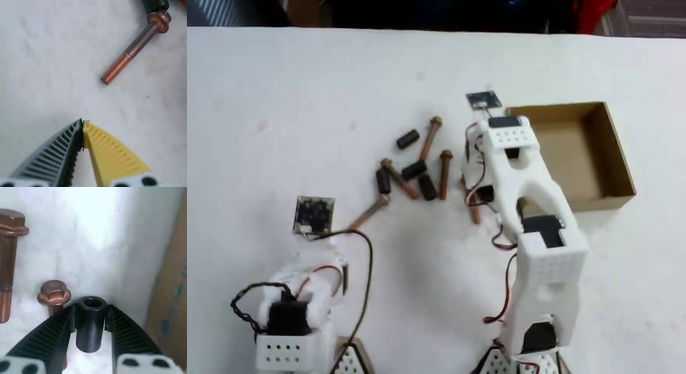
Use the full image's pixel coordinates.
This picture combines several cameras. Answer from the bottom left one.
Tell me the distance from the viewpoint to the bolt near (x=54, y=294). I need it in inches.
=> The depth is 3.9 in.
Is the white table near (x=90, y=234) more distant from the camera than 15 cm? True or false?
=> false
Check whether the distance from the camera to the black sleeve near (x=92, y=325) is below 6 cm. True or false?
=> false
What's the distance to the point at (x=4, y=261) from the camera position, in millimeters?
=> Somewhere near 95 mm.
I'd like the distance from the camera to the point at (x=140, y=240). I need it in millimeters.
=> The point at (x=140, y=240) sits about 93 mm away.
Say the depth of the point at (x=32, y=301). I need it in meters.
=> Looks like 0.111 m.
